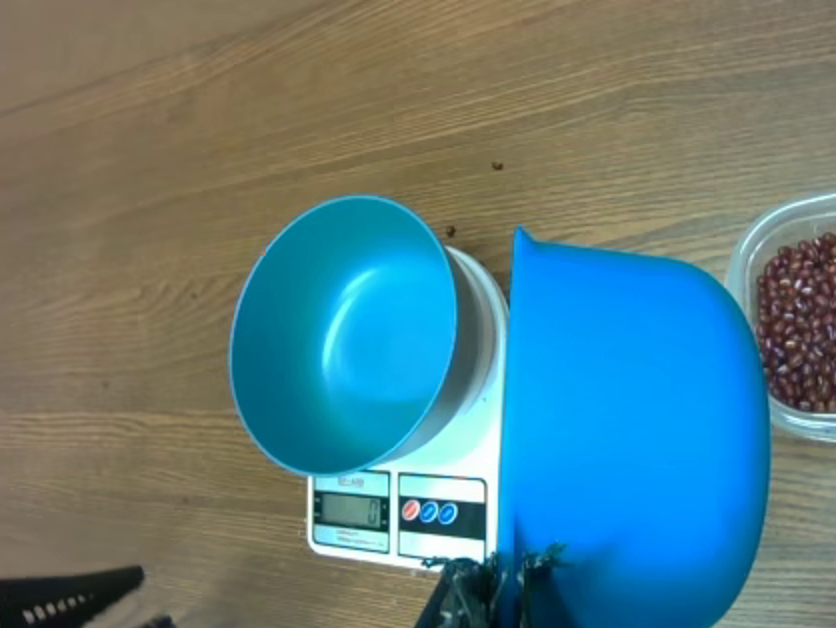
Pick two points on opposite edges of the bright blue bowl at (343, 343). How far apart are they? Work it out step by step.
Physical span ≈ 16.4 cm
Edges: (333, 200), (361, 466)
Span in pixels = √((361 − 333)² + (466 − 200)²) = 267 px
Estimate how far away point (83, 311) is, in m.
0.65
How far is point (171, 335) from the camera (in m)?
0.59
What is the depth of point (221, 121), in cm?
61.7
